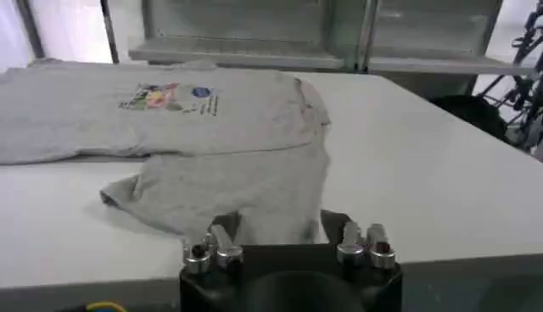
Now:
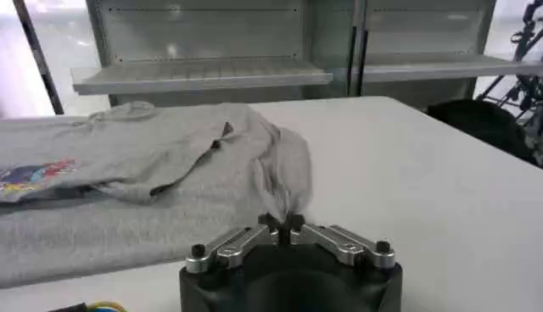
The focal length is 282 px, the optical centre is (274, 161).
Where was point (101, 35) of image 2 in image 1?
[146, 11]
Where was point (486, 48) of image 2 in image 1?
[488, 50]
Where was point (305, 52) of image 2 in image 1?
[321, 40]
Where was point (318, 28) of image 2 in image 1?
[335, 20]
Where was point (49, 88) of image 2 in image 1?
[113, 51]
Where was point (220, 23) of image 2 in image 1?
[249, 9]
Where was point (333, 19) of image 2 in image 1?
[349, 13]
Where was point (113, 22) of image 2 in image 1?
[158, 1]
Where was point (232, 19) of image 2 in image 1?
[261, 6]
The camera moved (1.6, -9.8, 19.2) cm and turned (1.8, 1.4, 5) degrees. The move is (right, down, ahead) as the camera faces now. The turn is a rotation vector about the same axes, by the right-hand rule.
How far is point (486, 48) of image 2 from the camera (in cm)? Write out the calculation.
In image 1: (488, 50)
Lens distortion: small
With the camera's turn undone = (488, 50) rotated by (-1.8, -1.4, -5) degrees = (465, 45)
Disparity in x = 465 - 486 = -21 px
Pixels from centre = 465 - 274 = 191 px
Depth = (focal length × move right - pixels from centre × move ahead) / disparity = (282 × 1.6 - 191 × 19.2) / (-21) = (451.2 - 3667.2) / (-21) = -3216 / (-21) = 153.1 cm
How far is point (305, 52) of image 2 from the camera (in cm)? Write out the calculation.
In image 1: (321, 40)
Lens distortion: small
With the camera's turn undone = (321, 40) rotated by (-1.8, -1.4, -5) degrees = (303, 47)
Disparity in y = 47 - 52 = -5 px, too small to triangulate
Depth ≈ 129.6 cm
